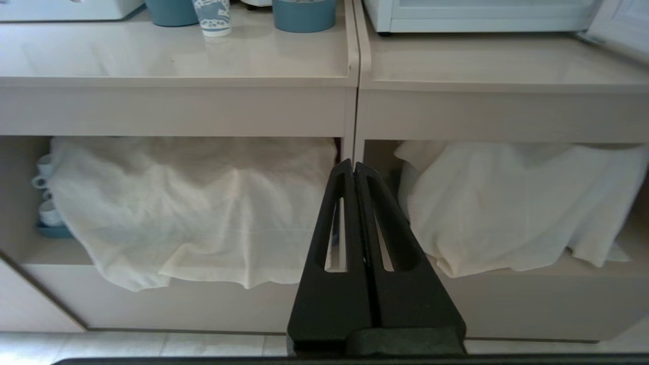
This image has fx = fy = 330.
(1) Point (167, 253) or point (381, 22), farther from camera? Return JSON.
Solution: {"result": "point (167, 253)"}
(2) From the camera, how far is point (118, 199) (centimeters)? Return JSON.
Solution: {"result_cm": 77.9}
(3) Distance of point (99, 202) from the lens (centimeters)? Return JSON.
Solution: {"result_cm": 78.4}
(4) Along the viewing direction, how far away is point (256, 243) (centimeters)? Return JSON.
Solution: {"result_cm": 77.3}
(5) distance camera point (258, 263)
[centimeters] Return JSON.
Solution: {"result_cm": 78.3}
